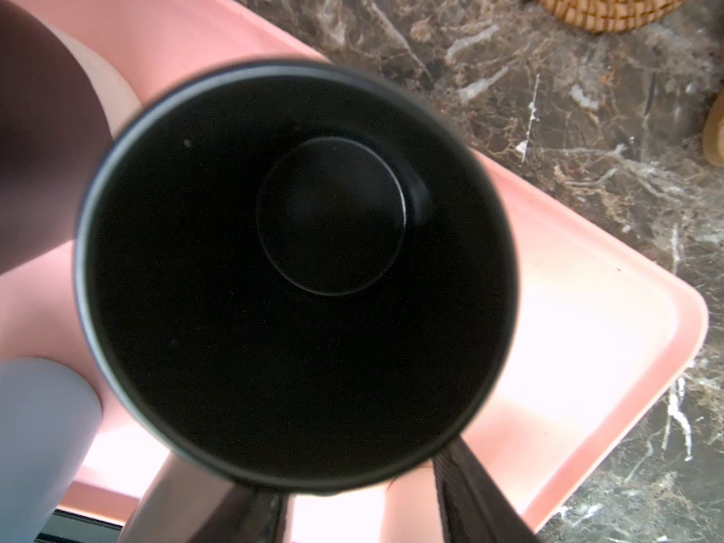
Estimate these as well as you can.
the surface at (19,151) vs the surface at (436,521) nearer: the surface at (19,151)
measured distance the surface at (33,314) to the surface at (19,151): 5.0 inches
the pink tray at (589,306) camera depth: 6.6 inches
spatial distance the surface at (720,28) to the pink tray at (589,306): 5.0 inches
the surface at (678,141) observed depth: 5.7 inches
